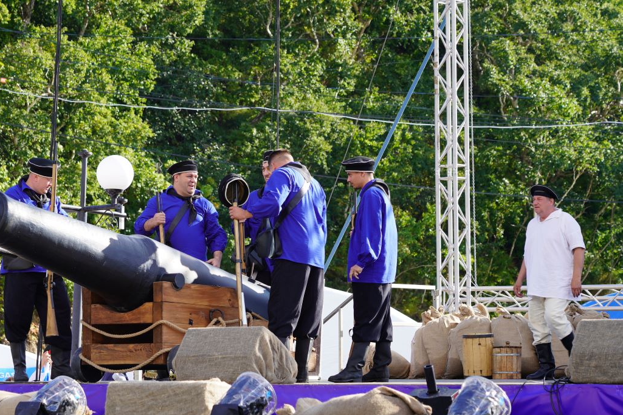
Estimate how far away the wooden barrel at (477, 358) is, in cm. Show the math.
Opposite edges: (477, 334), (477, 376)
Real size ≈ 27.4 cm
Size in pixels = 376 - 334 = 42 px
Focal length ≈ 2280 px
Distance = focal length * real size / size in pixels = 2280 * 27.4 / 42 = 1487.4 cm
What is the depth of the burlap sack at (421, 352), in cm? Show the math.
Opposite edges: (423, 325), (419, 378)
Real size ≈ 39.2 cm
Size in pixels = sqrt((423 - 419)^2 + (378 - 325)^2) = 53 px
Distance = focal length * real size / size in pixels = 2280 * 39.2 / 53 = 1686.3 cm
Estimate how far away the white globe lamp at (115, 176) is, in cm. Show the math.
Opposite edges: (100, 187), (130, 161)
Real size ≈ 25.6 cm
Size in pixels = sqrt((130 - 100)^2 + (187 - 161)^2) = 40 px
Distance = focal length * real size / size in pixels = 2280 * 25.6 / 40 = 1459.2 cm
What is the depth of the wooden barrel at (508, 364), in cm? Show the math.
Opposite edges: (507, 344), (507, 379)
Real size ≈ 22.0 cm
Size in pixels = 379 - 344 = 35 px
Distance = focal length * real size / size in pixels = 2280 * 22.0 / 35 = 1433.1 cm
